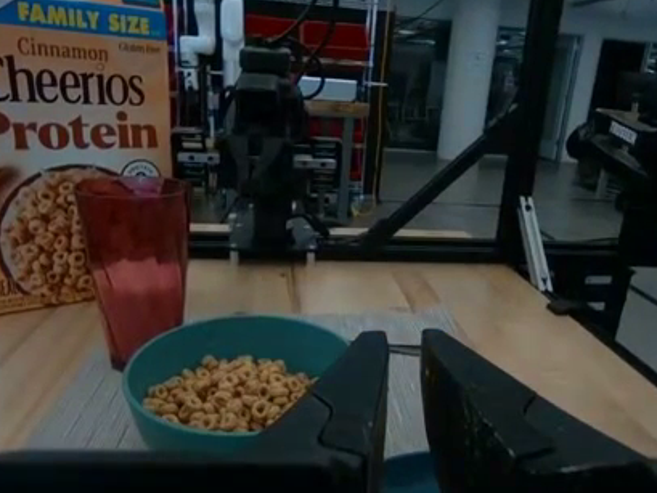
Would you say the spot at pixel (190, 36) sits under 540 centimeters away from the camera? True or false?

true

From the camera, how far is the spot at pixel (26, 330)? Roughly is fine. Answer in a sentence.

The camera is separated from the spot at pixel (26, 330) by 53 centimeters.

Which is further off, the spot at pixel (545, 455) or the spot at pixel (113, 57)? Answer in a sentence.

Between the spot at pixel (545, 455) and the spot at pixel (113, 57), the object deeper in the scene is the spot at pixel (113, 57).

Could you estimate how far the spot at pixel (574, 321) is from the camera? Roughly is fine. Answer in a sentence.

The spot at pixel (574, 321) has a depth from the camera of 61 centimeters.

